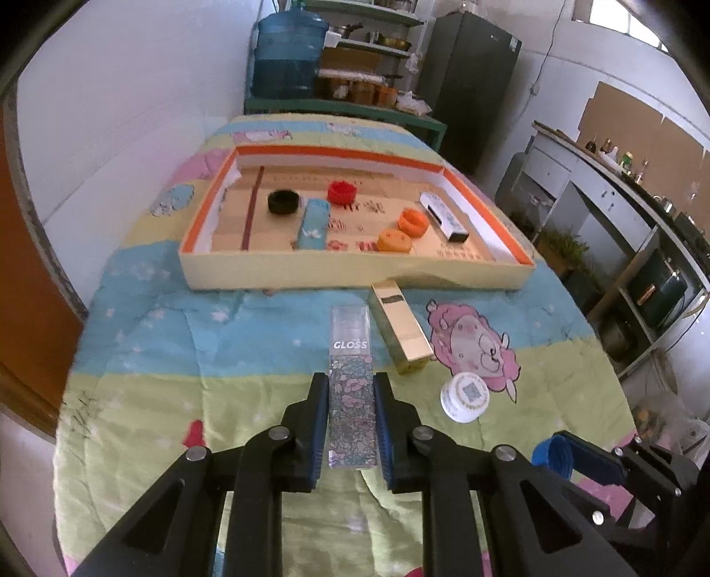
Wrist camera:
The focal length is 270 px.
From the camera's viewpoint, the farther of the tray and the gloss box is the tray.
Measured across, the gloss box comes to 0.7 in.
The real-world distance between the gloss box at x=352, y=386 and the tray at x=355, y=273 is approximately 3.5 in.
